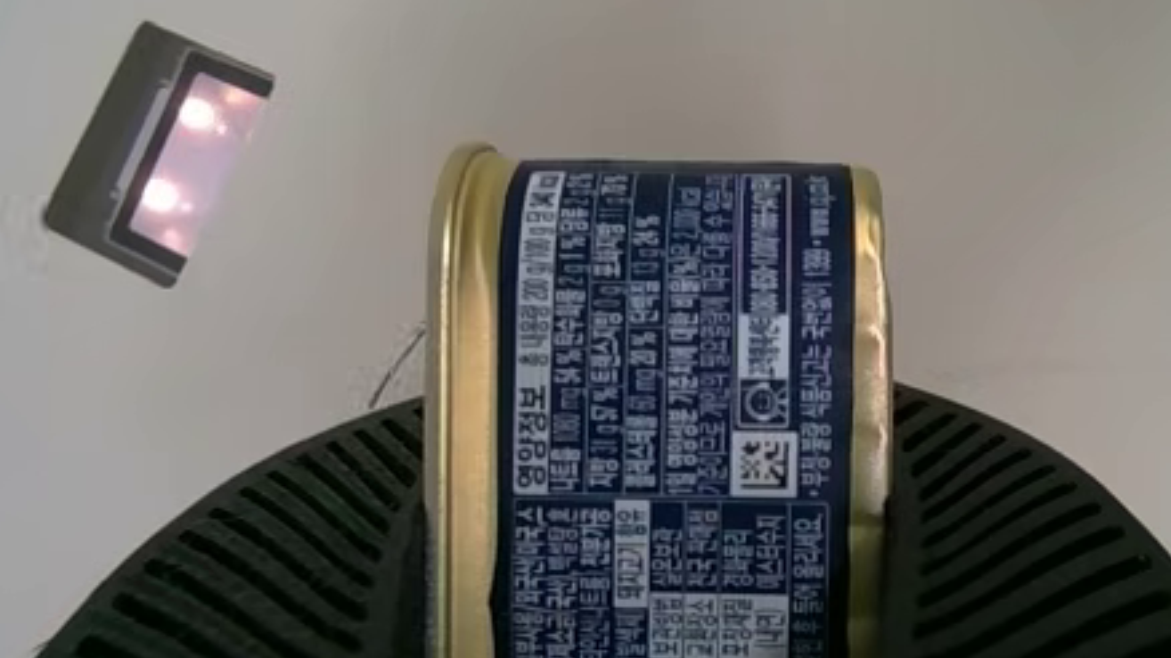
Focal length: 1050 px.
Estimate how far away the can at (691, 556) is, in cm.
10.4
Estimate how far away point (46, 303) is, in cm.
27.5
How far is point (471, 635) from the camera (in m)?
0.10
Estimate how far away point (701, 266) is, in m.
0.11
